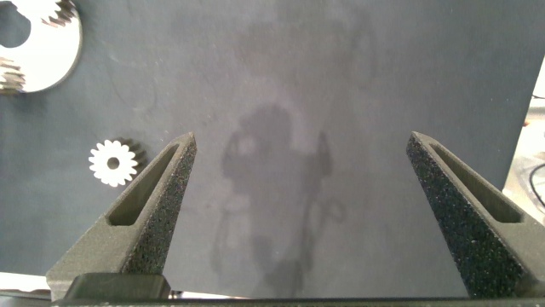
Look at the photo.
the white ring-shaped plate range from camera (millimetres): 299
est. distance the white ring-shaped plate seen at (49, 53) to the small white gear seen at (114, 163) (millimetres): 137
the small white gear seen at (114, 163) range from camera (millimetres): 308
